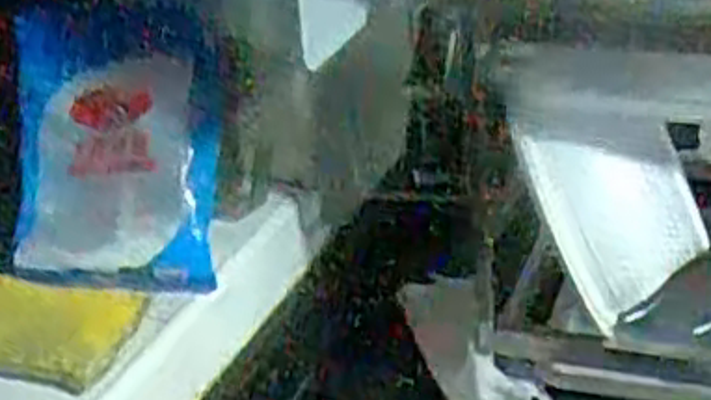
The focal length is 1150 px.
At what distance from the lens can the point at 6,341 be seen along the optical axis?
65.5 centimetres

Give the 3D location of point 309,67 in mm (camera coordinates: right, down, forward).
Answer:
(-28, -83, 718)

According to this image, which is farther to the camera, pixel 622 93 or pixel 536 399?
pixel 536 399

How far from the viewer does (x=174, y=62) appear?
2.424 feet

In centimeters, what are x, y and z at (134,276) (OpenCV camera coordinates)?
(-13.6, 4.7, 71.2)

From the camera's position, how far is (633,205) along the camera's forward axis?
0.693 m

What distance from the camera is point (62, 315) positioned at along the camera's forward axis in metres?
0.676

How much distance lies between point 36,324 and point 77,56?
7.14 inches

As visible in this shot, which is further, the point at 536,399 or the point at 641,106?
the point at 536,399

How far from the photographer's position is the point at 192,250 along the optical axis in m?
0.711

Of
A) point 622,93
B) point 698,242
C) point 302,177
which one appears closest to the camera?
point 622,93

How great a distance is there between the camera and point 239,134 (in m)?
0.787

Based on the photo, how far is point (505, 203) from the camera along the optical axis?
0.706m

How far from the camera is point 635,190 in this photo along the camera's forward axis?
2.253 feet

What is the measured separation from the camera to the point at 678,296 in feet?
2.352

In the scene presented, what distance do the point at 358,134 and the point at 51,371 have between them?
25.3 centimetres

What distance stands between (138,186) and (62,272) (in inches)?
2.80

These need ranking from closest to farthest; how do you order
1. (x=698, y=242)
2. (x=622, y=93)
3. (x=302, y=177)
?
1. (x=622, y=93)
2. (x=698, y=242)
3. (x=302, y=177)

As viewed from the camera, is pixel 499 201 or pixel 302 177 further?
pixel 302 177

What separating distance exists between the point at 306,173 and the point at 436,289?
13.2cm

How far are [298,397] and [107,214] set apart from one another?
17.5 cm

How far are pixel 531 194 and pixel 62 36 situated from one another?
1.036 feet

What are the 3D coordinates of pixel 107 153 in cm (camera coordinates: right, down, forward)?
(-16.0, -3.0, 74.1)
